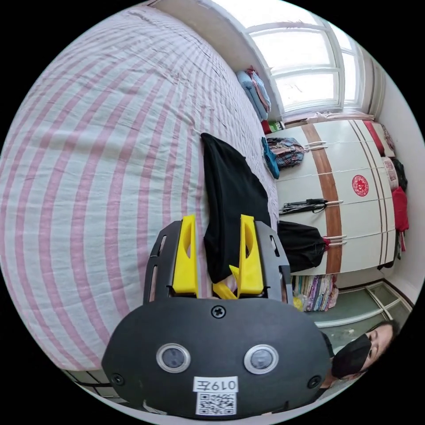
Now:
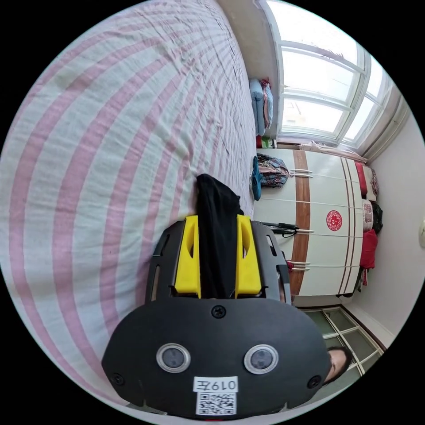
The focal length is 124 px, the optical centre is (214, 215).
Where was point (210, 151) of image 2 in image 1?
[208, 123]
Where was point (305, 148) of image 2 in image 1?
[312, 121]
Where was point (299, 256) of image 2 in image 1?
[333, 230]
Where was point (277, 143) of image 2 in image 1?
[285, 124]
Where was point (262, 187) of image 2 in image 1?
[280, 167]
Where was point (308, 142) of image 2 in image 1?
[314, 114]
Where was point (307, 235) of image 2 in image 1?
[338, 206]
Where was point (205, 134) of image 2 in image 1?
[201, 114]
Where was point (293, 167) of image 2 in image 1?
[306, 142]
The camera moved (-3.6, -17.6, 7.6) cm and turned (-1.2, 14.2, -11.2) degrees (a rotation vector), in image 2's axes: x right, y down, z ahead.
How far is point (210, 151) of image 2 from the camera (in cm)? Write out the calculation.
Match in image 1: (208, 123)
Lens distortion: too large to triangulate
Estimated depth ≈ 26.8 cm
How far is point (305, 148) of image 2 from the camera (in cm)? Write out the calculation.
Match in image 1: (312, 121)
Lens distortion: too large to triangulate
Estimated depth ≈ 217.4 cm
